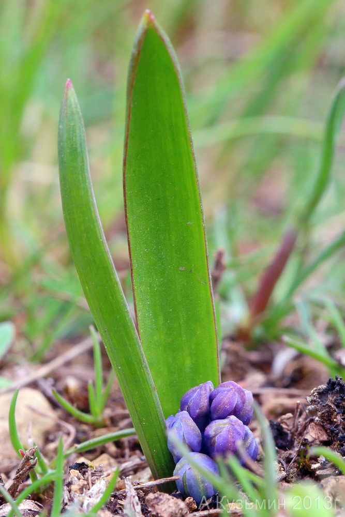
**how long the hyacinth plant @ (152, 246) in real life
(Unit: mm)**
79 mm

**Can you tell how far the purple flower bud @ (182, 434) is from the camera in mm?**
125 mm

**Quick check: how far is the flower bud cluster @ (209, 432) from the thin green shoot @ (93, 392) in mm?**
40 mm

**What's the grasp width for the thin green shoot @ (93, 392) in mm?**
11 mm

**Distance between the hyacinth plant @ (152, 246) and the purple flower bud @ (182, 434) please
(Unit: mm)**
32 mm

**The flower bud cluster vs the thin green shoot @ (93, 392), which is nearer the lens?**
The flower bud cluster

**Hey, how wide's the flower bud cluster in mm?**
15 mm

